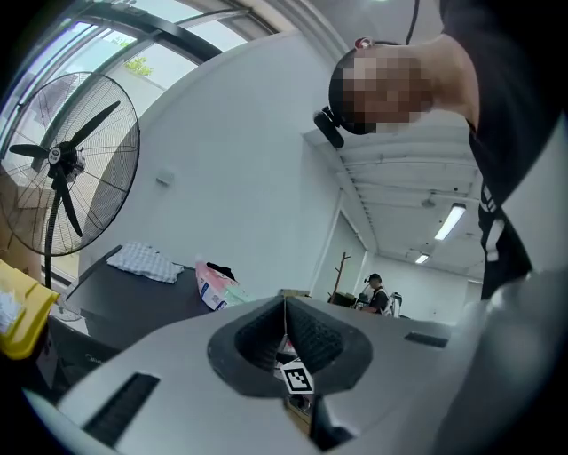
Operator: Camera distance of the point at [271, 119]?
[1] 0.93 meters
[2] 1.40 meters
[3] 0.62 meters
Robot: 2
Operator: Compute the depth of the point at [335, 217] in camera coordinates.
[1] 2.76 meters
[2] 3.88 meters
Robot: 1
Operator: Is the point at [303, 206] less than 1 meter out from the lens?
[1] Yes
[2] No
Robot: 2
